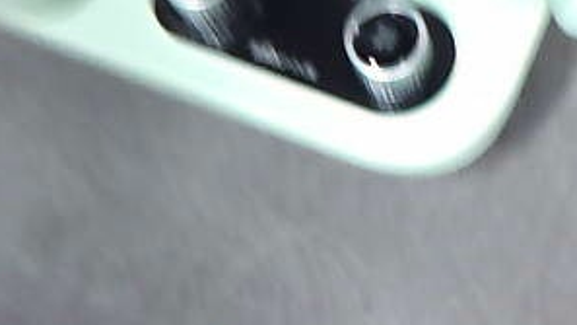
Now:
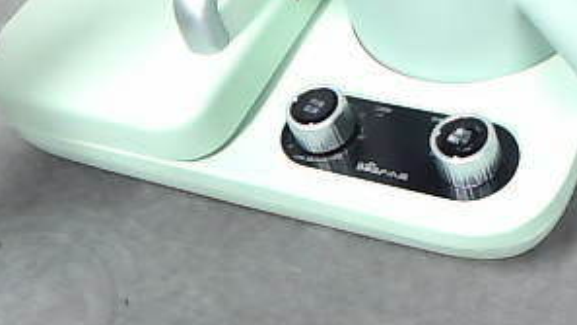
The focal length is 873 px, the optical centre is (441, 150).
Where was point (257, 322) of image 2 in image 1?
[135, 211]
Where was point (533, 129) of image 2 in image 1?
[473, 23]
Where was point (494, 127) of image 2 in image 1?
[426, 21]
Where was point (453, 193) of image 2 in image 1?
[374, 103]
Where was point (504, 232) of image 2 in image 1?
[433, 156]
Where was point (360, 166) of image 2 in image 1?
[256, 50]
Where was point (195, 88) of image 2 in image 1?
out of view
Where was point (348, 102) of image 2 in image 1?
out of view
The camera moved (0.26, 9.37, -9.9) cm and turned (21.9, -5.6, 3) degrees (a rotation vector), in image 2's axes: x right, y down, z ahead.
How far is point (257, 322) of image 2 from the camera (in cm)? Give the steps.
In image 1: (135, 211)
Lens distortion: small
Without the rotation = (135, 211) rotated by (-21.9, 5.6, -3) degrees = (214, 582)
Parallax in y = 582 − 322 = 260 px
Pixels from centre = 582 − 150 = 432 px
Depth = (focal length × move down − pixels from centre × move ahead) ÷ parallax = (873 × 9.37 − 432 × (-9.9)) ÷ 260 = (8180.01 − (-4276.8)) ÷ 260 = 12456.81 ÷ 260 = 47.9 cm
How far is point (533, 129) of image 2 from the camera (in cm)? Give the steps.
In image 1: (473, 23)
Lens distortion: small
Without the rotation = (473, 23) rotated by (-21.9, 5.6, -3) degrees = (563, 358)
Parallax in y = 358 − 129 = 229 px
Pixels from centre = 358 − 150 = 208 px
Depth = (focal length × move down − pixels from centre × move ahead) ÷ parallax = (873 × 9.37 − 208 × (-9.9)) ÷ 229 = (8180.01 − (-2059.2)) ÷ 229 = 10239.21 ÷ 229 = 44.7 cm
